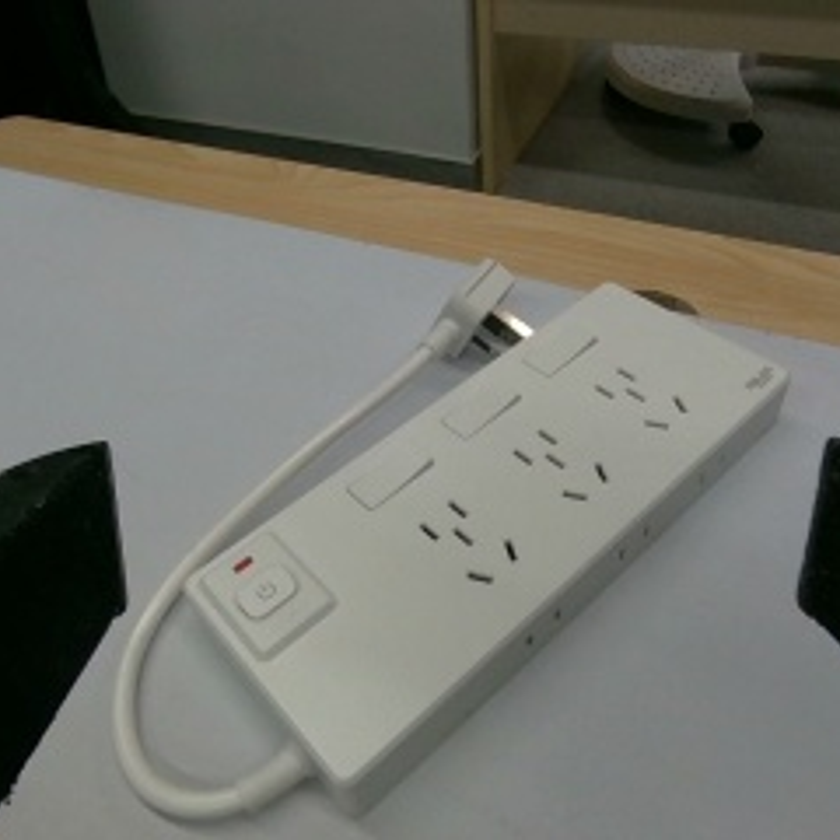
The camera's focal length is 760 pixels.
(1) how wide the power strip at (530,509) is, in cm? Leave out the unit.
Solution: 9
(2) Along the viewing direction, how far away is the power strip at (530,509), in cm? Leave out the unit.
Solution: 25
